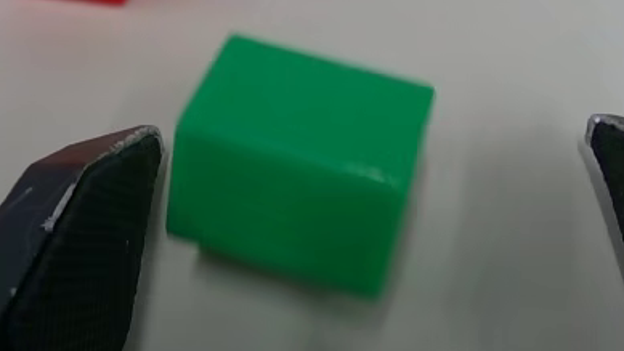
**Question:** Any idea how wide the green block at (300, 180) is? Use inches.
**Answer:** Approximately 1.2 inches.

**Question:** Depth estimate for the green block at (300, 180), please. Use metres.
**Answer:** I'd say 0.080 metres.

